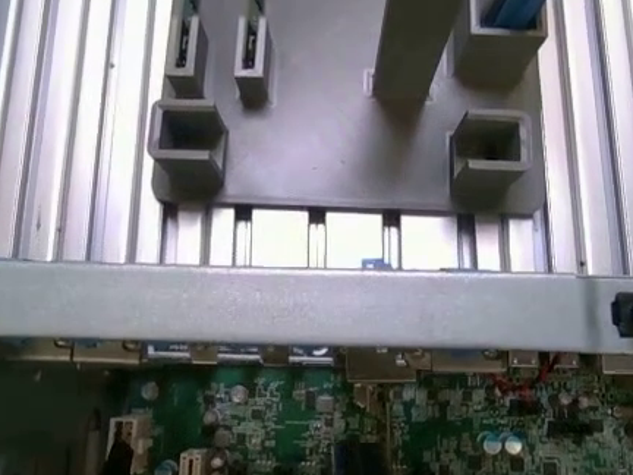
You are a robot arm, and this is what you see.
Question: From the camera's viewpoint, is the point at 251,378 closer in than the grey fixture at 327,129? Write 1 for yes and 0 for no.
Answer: 1

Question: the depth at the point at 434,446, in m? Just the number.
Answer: 0.261

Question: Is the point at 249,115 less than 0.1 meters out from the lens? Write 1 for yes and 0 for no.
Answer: 0

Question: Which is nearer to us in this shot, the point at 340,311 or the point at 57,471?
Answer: point at 340,311

